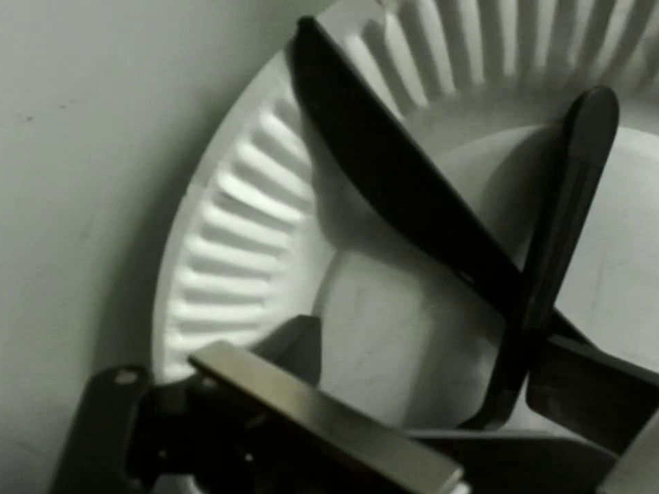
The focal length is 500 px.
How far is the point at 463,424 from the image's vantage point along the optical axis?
0.501 ft

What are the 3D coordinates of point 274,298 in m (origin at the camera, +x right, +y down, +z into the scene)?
(-0.016, 0.015, 0.144)

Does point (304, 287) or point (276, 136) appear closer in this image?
point (276, 136)

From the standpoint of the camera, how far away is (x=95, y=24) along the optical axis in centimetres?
13.5

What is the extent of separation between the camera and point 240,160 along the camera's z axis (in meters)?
0.125

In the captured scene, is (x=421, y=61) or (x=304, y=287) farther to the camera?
(x=304, y=287)

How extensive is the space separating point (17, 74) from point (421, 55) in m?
0.109

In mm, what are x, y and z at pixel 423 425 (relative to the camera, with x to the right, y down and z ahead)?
(29, 55, 155)

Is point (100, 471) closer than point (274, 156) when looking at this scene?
Yes

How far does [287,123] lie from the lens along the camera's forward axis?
12.7 cm

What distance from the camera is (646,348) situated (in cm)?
14.7

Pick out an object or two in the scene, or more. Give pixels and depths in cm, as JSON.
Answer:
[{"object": "black spoon", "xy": [557, 226], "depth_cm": 13.0}, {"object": "black knife", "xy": [390, 165], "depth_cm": 13.2}, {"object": "white paper plate", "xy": [239, 205], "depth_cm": 13.0}]

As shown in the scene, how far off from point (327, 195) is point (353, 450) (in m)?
0.076

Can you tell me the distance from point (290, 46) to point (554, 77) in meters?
0.067

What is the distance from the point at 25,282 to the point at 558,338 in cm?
15.7

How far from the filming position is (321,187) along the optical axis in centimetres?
13.9

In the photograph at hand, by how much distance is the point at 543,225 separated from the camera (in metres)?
0.132

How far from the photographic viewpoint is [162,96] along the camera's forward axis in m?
0.139
